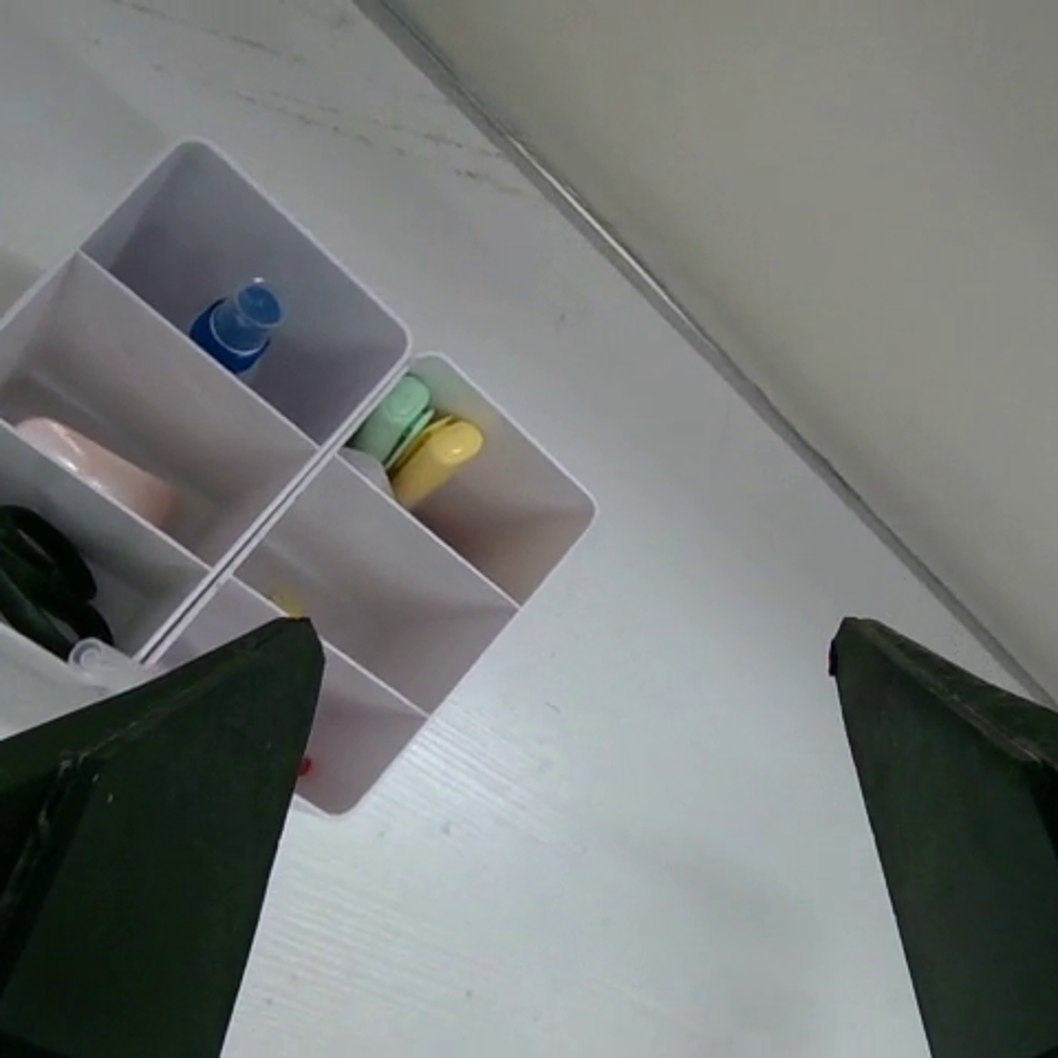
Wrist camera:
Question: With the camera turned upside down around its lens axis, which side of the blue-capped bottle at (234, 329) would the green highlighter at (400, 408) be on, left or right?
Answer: left

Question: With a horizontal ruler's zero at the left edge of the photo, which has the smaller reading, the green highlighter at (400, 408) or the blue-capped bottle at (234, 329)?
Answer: the blue-capped bottle

